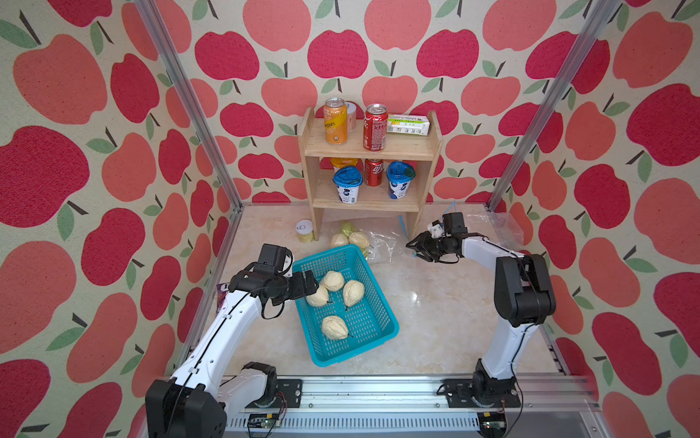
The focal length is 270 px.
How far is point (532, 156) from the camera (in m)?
1.000
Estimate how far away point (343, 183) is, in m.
0.867
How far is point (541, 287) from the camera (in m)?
0.533
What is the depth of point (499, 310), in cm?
56.3
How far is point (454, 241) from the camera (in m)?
0.764
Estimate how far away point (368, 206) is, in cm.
93.7
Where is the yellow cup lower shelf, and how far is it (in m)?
(337, 163), 0.932 m
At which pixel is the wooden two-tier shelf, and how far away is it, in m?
(374, 199), 0.955 m
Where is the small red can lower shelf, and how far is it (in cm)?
(373, 169), 92.2 cm
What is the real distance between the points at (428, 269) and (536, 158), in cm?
56.6
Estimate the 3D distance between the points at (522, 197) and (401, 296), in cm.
63.0
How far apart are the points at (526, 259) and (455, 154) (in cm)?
63.3
